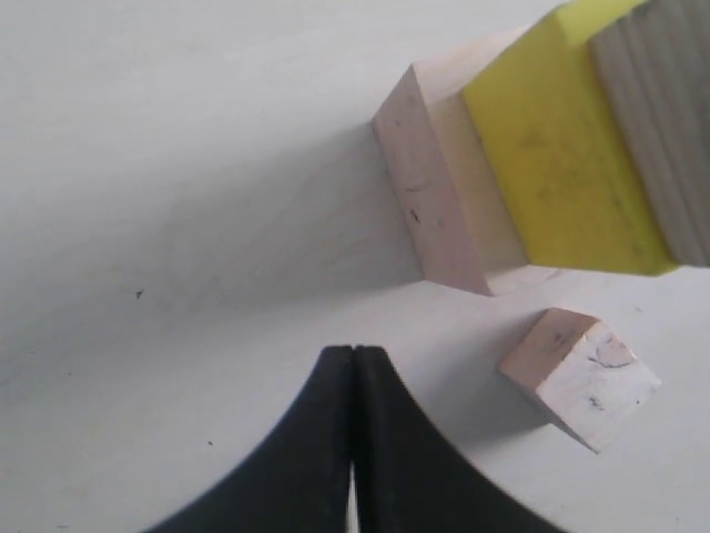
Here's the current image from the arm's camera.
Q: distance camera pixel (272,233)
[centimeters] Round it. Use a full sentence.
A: Pixel (272,233) is at a depth of 24 cm.
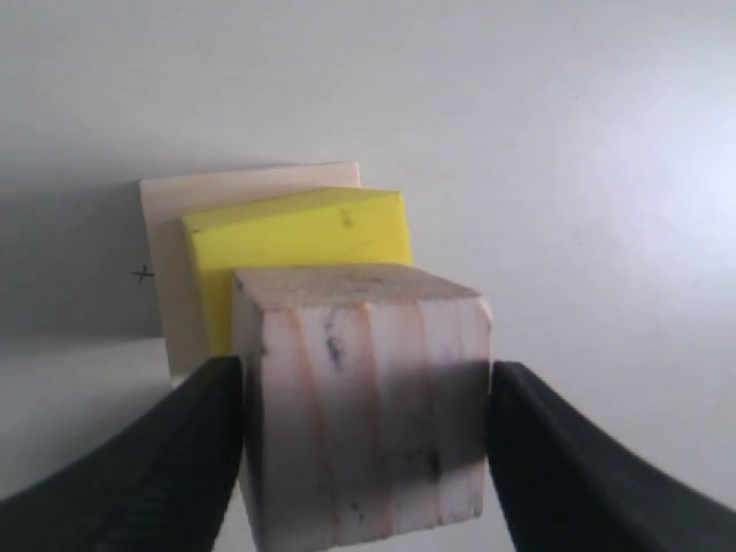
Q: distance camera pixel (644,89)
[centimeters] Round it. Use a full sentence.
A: Pixel (644,89) is at a depth of 37 cm.
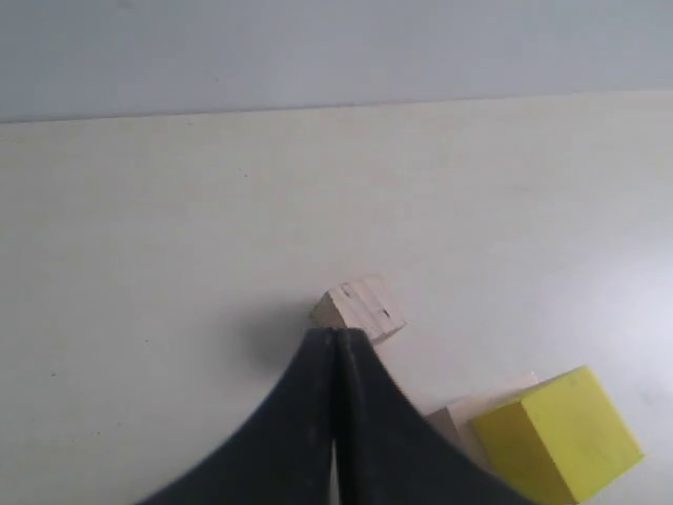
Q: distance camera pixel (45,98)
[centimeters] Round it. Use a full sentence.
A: Pixel (45,98) is at a depth of 43 cm.
